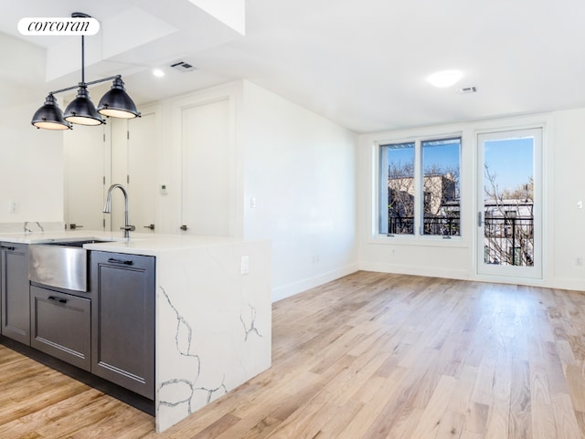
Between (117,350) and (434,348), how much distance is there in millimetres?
2318

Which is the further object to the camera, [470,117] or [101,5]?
[470,117]

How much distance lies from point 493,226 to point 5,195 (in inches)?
251

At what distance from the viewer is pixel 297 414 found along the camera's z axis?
6.37 ft

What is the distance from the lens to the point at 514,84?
13.5 ft

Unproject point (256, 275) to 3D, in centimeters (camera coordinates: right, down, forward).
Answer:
(-24, 37, 239)

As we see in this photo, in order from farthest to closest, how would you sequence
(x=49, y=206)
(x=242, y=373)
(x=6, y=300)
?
(x=49, y=206), (x=6, y=300), (x=242, y=373)

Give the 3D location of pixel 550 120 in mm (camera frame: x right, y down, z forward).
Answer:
(3726, -1438, 5223)

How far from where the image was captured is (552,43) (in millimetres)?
3125

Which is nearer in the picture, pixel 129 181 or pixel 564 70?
pixel 564 70

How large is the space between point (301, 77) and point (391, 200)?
137 inches

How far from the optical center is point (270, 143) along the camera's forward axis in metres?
4.43

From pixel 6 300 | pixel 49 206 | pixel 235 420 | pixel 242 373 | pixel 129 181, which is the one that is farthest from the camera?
pixel 129 181

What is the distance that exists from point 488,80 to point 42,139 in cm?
476

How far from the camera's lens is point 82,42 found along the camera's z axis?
287 cm

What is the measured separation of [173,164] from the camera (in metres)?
4.66

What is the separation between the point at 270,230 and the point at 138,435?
2848mm

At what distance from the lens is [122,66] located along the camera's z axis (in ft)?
9.55

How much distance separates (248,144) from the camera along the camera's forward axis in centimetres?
409

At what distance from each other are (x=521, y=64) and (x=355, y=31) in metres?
1.85

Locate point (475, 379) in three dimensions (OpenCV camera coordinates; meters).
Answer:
(1.19, 1.04, 2.35)

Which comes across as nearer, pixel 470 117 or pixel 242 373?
pixel 242 373

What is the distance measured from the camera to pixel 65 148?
4977 millimetres
